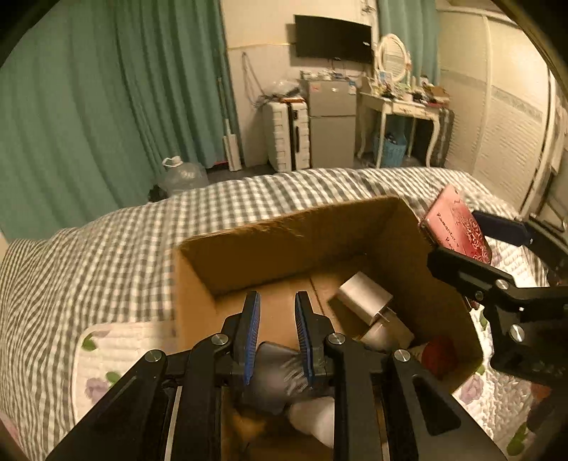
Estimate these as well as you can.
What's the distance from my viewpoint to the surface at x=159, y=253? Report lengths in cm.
29.3 cm
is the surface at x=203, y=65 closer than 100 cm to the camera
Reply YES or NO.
NO
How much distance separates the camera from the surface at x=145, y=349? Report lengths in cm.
19.9 cm
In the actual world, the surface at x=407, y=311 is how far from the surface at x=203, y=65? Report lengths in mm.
2091 mm
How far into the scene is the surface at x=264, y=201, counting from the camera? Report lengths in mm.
348 mm
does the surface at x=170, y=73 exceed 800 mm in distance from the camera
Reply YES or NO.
YES
